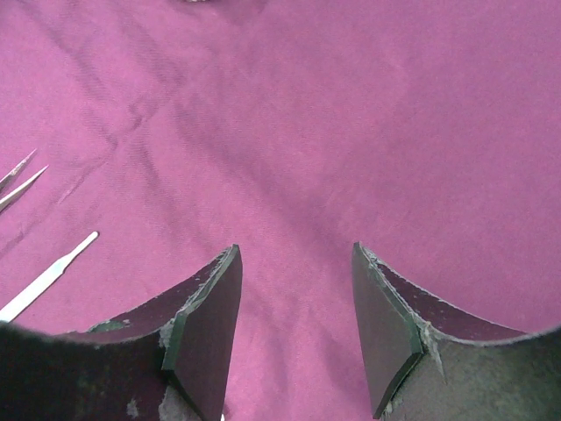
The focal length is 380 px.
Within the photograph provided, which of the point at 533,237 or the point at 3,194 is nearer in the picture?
the point at 533,237

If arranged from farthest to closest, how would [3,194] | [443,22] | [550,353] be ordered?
[3,194] > [443,22] > [550,353]

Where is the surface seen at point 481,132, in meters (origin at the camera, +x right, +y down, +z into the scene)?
(0.128, -0.049, 0.234)

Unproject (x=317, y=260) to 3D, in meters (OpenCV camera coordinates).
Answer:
(0.023, 0.031, 0.234)

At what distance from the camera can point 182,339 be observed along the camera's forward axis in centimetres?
7.4

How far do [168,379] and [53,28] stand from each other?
0.331 m

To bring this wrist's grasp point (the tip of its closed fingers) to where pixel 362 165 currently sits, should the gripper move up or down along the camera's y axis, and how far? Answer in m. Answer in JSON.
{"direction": "up", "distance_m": 0.046}

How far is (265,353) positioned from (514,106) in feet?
0.721

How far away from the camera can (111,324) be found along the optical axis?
0.077 meters

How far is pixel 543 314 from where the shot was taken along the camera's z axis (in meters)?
0.207

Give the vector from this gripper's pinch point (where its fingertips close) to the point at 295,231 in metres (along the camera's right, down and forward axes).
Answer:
(0.004, -0.004, 0.091)

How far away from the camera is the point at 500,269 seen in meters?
0.216

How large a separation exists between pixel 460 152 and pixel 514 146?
0.033 m

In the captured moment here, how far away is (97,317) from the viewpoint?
0.249m

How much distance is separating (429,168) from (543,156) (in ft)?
0.228

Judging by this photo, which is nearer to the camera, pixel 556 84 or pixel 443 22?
pixel 556 84

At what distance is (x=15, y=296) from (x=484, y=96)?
33.7 cm

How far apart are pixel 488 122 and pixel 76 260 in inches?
11.21

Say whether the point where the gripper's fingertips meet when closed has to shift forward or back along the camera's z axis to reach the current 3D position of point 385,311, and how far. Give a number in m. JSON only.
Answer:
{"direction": "back", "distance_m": 0.059}

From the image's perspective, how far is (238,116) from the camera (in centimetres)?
26.2

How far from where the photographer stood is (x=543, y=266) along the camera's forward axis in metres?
0.212

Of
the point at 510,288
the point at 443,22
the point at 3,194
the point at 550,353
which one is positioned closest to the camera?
the point at 550,353

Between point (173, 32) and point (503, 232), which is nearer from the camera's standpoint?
point (503, 232)

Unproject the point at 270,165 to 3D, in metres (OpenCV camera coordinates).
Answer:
(-0.006, -0.030, 0.251)

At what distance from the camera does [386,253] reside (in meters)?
0.228

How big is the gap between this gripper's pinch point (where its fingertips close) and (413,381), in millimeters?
84

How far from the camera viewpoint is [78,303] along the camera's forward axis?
0.253 m
